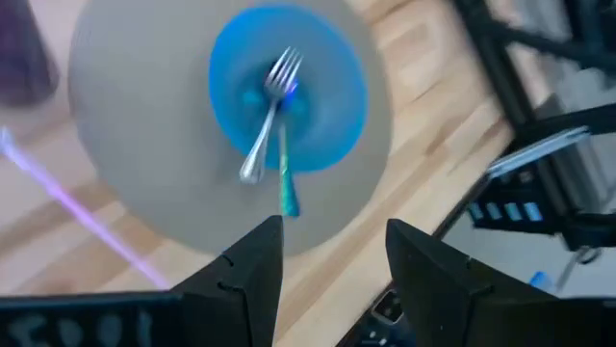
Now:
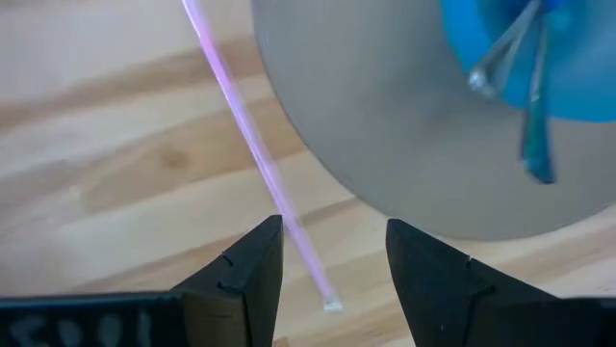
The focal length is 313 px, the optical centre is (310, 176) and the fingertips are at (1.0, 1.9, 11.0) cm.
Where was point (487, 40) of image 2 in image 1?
[249, 143]
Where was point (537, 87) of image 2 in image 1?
[284, 163]
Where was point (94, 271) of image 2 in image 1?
out of view
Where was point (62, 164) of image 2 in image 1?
out of view
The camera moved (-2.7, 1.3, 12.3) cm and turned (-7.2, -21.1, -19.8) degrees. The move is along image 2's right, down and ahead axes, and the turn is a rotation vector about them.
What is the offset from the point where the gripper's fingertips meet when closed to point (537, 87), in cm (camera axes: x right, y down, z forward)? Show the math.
Match in image 1: (284, 163)
Lens distortion: small
With the camera's turn undone = (284, 163) rotated by (7.2, 21.1, 19.8) degrees = (414, 134)
Parallax in x = 414 - 537 = -123 px
Pixels from centre = 414 - 310 = 104 px
Depth = (focal length · move right - pixels from centre · move ahead) / parallax = (313 · (-2.7) - 104 · 12.3) / (-123) = (-845.1 - 1279.2) / (-123) = -2124.3 / (-123) = 17.3 cm
Right of the camera ≈ 12.7 cm
Down from the camera ≈ -5.0 cm
Offset = (right, down, depth) - fingertips = (12.7, -5.0, 17.3) - (1.0, 1.9, 11.0) = (11.7, -6.9, 6.3) cm
Between the fingers? no
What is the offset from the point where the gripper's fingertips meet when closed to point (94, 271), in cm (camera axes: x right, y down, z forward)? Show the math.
Match in image 1: out of view, so can't triangulate
Estimated depth ≈ 22.9 cm
Right of the camera ≈ -16.0 cm
Down from the camera ≈ 7.0 cm
Offset = (right, down, depth) - fingertips = (-16.0, 7.0, 22.9) - (1.0, 1.9, 11.0) = (-17.0, 5.1, 11.9) cm
Between the fingers? no
